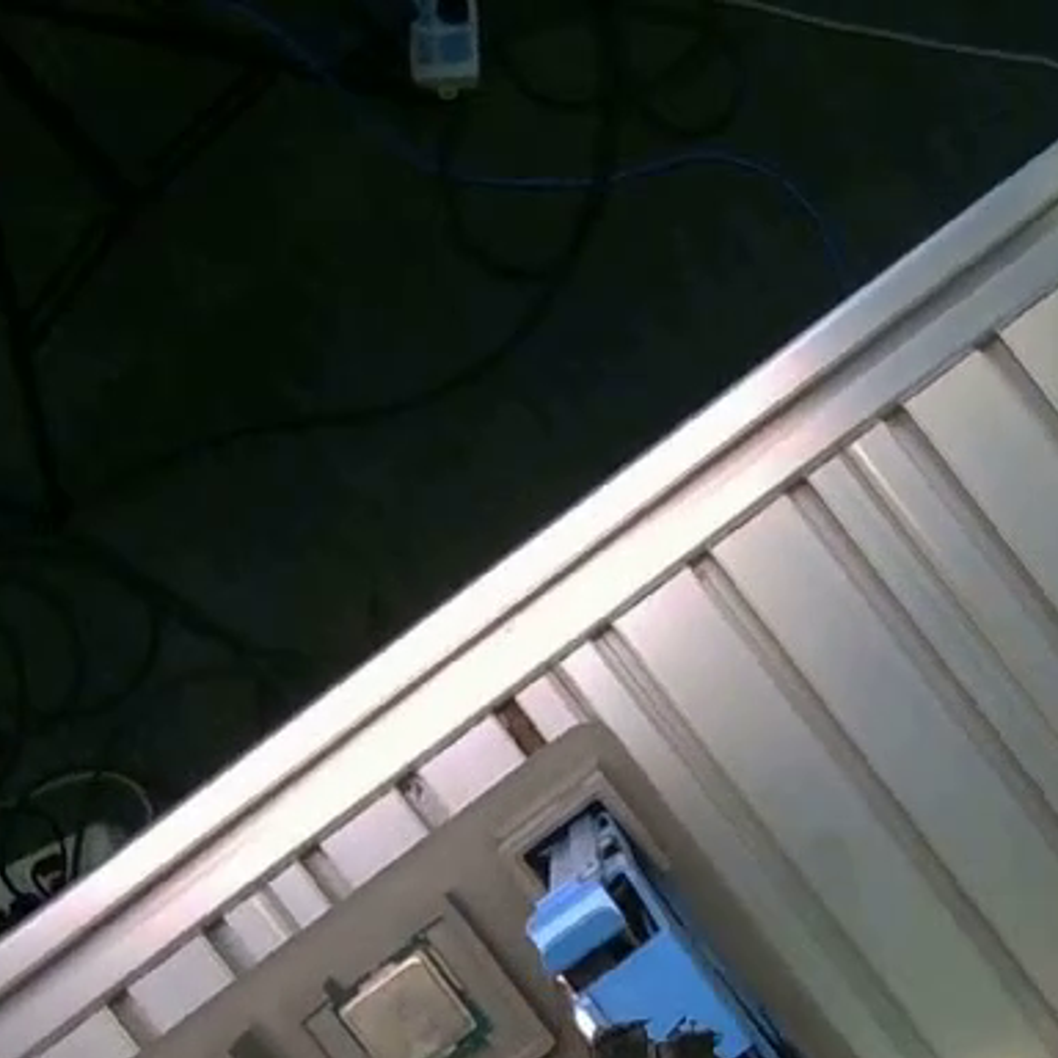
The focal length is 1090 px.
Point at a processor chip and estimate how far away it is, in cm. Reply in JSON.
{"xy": [403, 1018], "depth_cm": 33.2}
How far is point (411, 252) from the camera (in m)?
1.165
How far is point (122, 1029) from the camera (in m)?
0.352
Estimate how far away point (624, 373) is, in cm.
116.5
